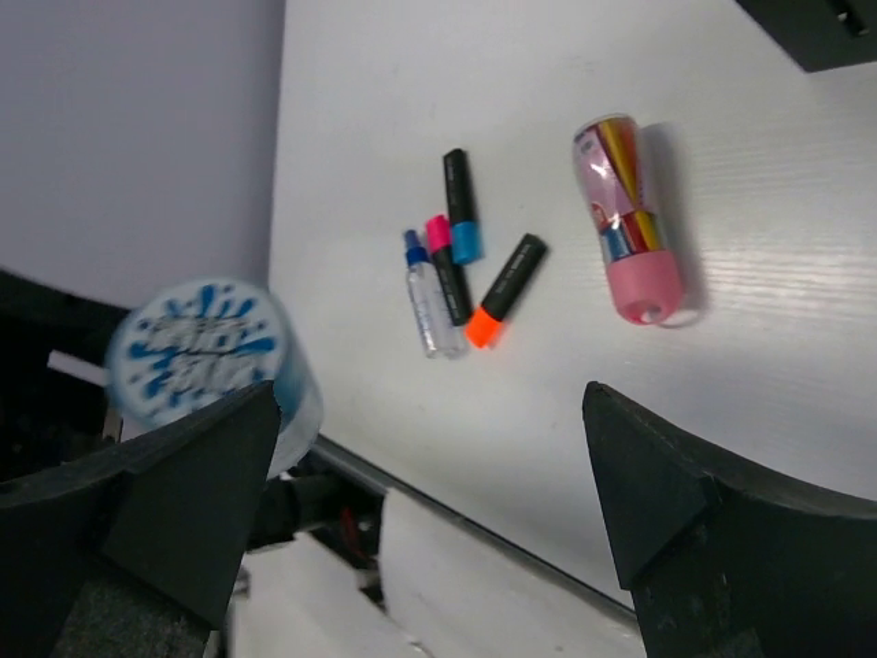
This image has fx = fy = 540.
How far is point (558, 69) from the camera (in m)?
0.418
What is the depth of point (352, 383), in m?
0.640
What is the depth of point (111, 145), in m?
0.713
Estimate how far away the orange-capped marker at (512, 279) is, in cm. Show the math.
Physical size: about 10.5 cm
Opposite edges: (474, 344), (538, 238)
Size in pixels = sqrt((538 - 474)^2 + (344 - 238)^2) = 124 px
Depth = focal length * physical size / size in pixels = 540 * 10.5 / 124 = 45.7 cm
